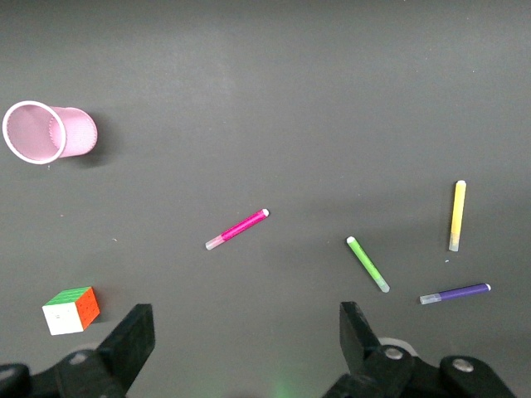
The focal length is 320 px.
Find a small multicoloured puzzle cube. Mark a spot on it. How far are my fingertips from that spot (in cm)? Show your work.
Where the fingertips would meet: pixel (247, 324), depth: about 16.4 cm
Small multicoloured puzzle cube: pixel (71, 309), depth: about 57.6 cm
Ahead = object depth - fingertip depth = 57.6 - 16.4 = 41.2 cm
Right of the fingertips: about -34.4 cm
Down from the fingertips: about 13.1 cm
Distance = sqrt(ahead^2 + right^2 + down^2) = sqrt(41.2^2 + (-34.4)^2 + 13.1^2) = 55.2 cm
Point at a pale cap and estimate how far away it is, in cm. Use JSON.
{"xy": [216, 242], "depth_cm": 60.0}
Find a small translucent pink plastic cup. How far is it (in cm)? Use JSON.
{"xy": [48, 133], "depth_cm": 54.5}
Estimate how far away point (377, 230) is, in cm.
59.4
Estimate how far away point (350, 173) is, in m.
0.571
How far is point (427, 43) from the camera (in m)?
0.520
